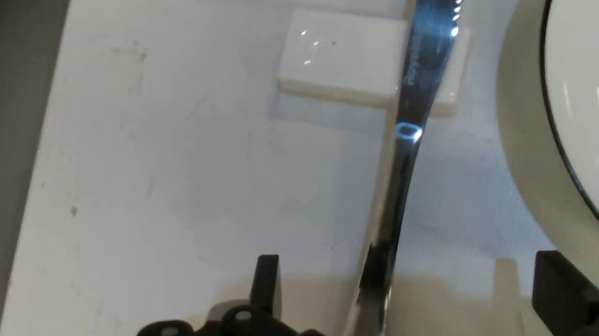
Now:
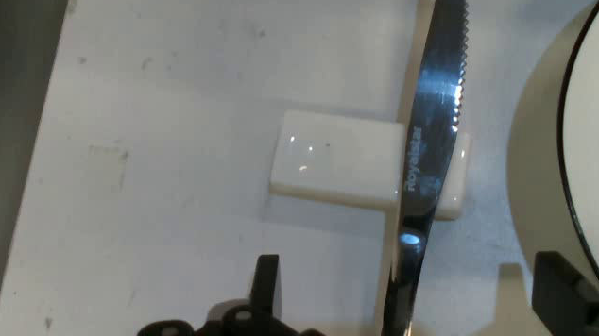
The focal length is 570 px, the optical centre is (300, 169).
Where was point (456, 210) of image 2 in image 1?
[453, 104]
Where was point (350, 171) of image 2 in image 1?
[353, 67]
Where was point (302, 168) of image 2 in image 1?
[307, 62]
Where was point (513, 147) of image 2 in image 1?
[513, 46]
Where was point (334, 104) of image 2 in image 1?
[342, 5]
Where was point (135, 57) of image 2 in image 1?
out of view
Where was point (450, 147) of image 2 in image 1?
[450, 44]
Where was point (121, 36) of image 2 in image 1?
out of view
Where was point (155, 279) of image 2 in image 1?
[171, 170]
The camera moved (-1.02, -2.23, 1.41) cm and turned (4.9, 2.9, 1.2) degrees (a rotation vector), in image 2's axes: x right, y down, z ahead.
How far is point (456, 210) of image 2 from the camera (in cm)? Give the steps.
Same point in image 1: (453, 104)
Lens distortion: small
Corrected for the turn = (453, 104) rotated by (-4.9, -2.9, -1.2) degrees = (421, 151)
Parallax in y = 151 − 210 = -59 px
Pixels from centre = 151 − 169 = -18 px
Depth = (focal length × move down − pixels from centre × move ahead) ÷ parallax = (570 × (-2.23) − (-18) × 1.41) ÷ (-59) = (-1271.1 − (-25.38)) ÷ (-59) = -1245.72 ÷ (-59) = 21.1 cm
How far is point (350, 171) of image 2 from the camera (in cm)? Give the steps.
Same point in image 1: (353, 67)
Lens distortion: small
Corrected for the turn = (353, 67) rotated by (-4.9, -2.9, -1.2) degrees = (322, 116)
Parallax in y = 116 − 171 = -55 px
Pixels from centre = 116 − 169 = -53 px
Depth = (focal length × move down − pixels from centre × move ahead) ÷ parallax = (570 × (-2.23) − (-53) × 1.41) ÷ (-55) = (-1271.1 − (-74.73)) ÷ (-55) = -1196.37 ÷ (-55) = 21.8 cm
